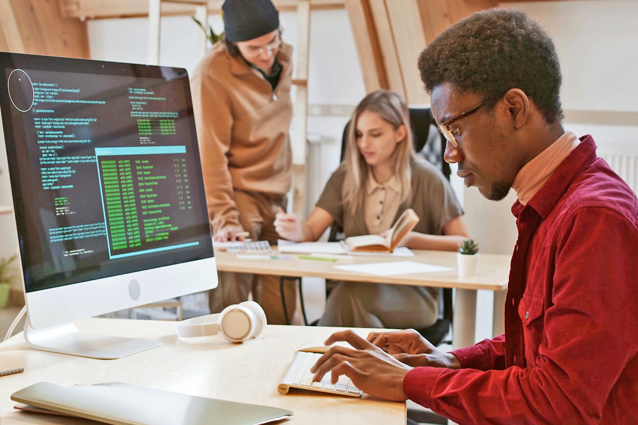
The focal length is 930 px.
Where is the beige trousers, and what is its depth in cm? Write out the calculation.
Position in the image: (249, 282)
Endpoints: (258, 193), (268, 322)
Size in the image = √((268 - 258)² + (322 - 193)²) = 129 px
Actual size ≈ 43.2 cm
Depth = focal length × actual size / size in the image = 930 × 43.2 / 129 = 311.4 cm
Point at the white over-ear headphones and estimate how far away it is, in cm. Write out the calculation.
Position in the image: (227, 323)
Endpoints: (177, 330), (265, 317)
Size in the image = √((265 - 177)² + (330 - 317)²) = 89 px
Actual size ≈ 16.2 cm
Depth = focal length × actual size / size in the image = 930 × 16.2 / 89 = 169.3 cm
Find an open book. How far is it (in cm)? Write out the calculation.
Position in the image: (386, 241)
Endpoints: (351, 251), (418, 220)
Size in the image = √((418 - 351)² + (251 - 220)²) = 74 px
Actual size ≈ 21.0 cm
Depth = focal length × actual size / size in the image = 930 × 21.0 / 74 = 263.9 cm
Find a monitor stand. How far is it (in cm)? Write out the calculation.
Position in the image: (83, 341)
Endpoints: (24, 335), (159, 345)
Size in the image = √((159 - 24)² + (345 - 335)²) = 135 px
Actual size ≈ 24.3 cm
Depth = focal length × actual size / size in the image = 930 × 24.3 / 135 = 167.4 cm
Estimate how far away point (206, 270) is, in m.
1.774
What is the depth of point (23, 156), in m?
1.558
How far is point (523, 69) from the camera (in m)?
1.493
